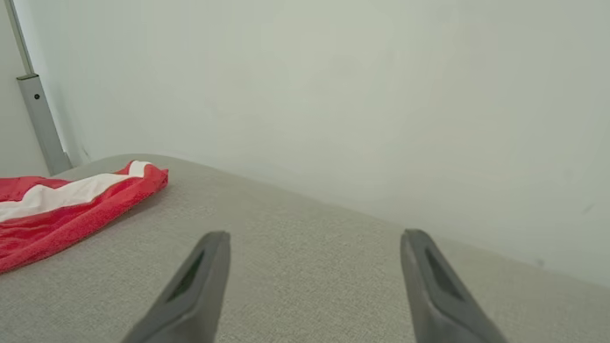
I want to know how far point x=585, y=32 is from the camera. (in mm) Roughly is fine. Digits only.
411
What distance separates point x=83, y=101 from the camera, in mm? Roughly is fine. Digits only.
952
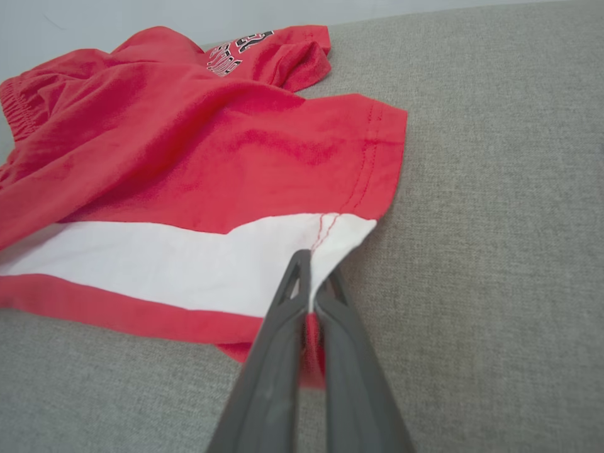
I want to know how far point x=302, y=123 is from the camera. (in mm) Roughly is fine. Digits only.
165
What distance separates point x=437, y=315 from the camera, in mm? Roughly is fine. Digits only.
109
